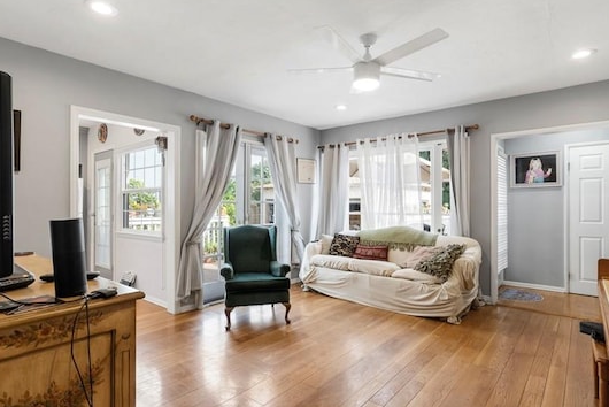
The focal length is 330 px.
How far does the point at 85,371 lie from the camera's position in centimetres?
112

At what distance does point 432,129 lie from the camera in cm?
468

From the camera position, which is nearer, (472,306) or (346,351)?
(346,351)

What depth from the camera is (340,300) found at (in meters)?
4.37

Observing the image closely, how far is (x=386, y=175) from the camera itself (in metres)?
4.97

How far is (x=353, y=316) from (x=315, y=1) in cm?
305

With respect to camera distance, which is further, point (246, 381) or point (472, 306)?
point (472, 306)

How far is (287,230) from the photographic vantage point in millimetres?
5246

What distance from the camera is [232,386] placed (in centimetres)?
228

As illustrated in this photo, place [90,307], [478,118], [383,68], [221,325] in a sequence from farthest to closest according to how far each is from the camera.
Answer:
[478,118], [221,325], [383,68], [90,307]

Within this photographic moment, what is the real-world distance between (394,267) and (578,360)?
1.85 metres

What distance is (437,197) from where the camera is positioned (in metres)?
4.77

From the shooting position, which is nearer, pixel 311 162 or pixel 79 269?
pixel 79 269

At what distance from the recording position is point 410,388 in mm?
2282

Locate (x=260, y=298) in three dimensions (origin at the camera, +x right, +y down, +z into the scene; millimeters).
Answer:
(-463, 991, 3486)

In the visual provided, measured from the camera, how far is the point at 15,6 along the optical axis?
2.20 meters

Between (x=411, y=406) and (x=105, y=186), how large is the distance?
5.13 metres

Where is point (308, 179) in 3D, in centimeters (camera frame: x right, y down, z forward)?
(7, -39, 558)

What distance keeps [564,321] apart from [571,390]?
163 centimetres

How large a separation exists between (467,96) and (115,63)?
385 centimetres

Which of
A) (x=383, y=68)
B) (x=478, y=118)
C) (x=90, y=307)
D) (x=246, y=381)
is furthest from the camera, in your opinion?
(x=478, y=118)

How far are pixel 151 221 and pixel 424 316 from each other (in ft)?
12.0

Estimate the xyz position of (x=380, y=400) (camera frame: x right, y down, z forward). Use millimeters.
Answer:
(489, 1262, 2141)
